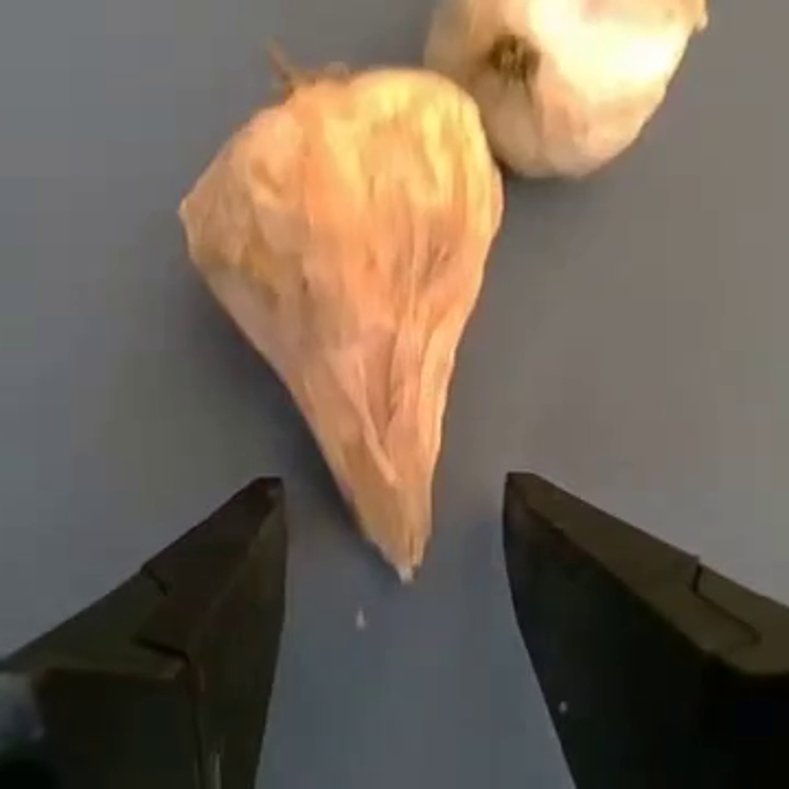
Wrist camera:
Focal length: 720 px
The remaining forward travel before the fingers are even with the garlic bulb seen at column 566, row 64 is 2.4 cm.
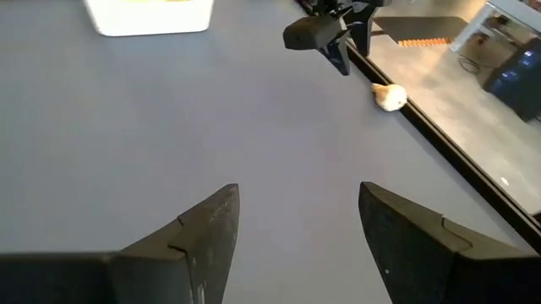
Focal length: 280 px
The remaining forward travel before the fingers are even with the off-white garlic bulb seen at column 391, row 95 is 35.1 cm.
